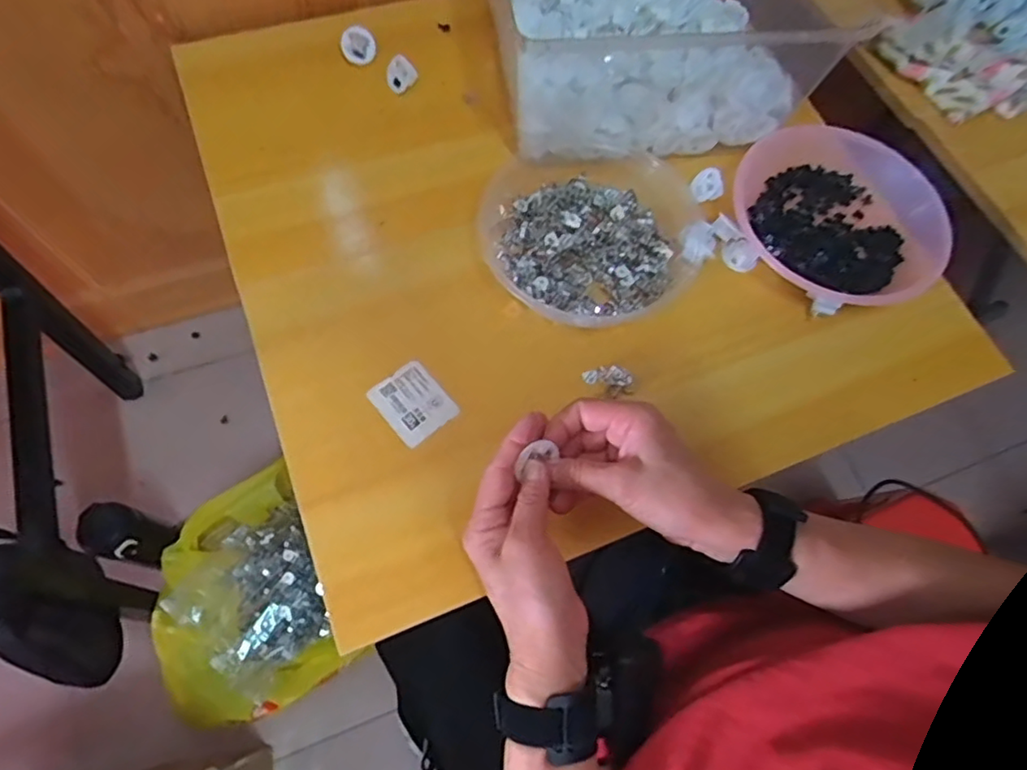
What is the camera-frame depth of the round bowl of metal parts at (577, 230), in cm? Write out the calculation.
Edges: (477, 237), (705, 239)
Physical size across the line of sight: about 20.0 cm
Apparent size = sqrt((705 - 477)^2 + (239 - 237)^2) = 228 px
Focal length: about 610 px
Distance = focal length * physical size / apparent size = 610 * 20.0 / 228 = 53.5 cm
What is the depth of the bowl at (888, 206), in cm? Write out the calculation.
Edges: (735, 218), (950, 220)
Physical size across the line of sight: about 19.8 cm
Apparent size = sqrt((950 - 735)^2 + (220 - 218)^2) = 215 px
Distance = focal length * physical size / apparent size = 610 * 19.8 / 215 = 56.2 cm
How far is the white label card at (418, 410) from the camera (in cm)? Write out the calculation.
Edges: (390, 375), (435, 432)
Physical size across the line of sight: about 5.7 cm
Apparent size = sqrt((435 - 390)^2 + (432 - 375)^2) = 73 px
Distance = focal length * physical size / apparent size = 610 * 5.7 / 73 = 47.6 cm
